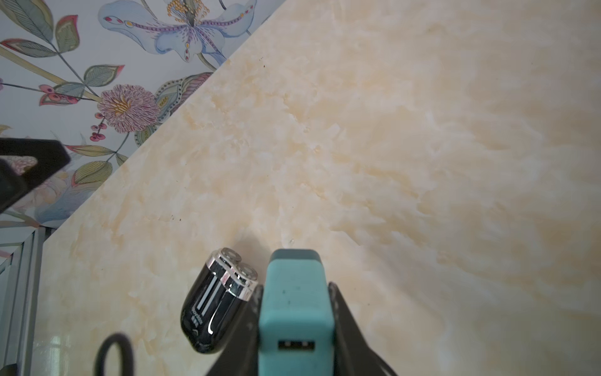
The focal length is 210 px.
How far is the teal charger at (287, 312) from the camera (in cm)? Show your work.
True size: about 2.5 cm
Edges: (260, 312), (332, 313)
Size in the image = sqrt((332 - 260)^2 + (313 - 312)^2) = 72 px
Distance from the camera = focal length * true size / size in the image = 210 * 2.5 / 72 = 7.3 cm
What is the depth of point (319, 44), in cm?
28.5
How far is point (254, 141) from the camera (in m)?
0.27
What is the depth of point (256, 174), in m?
0.24
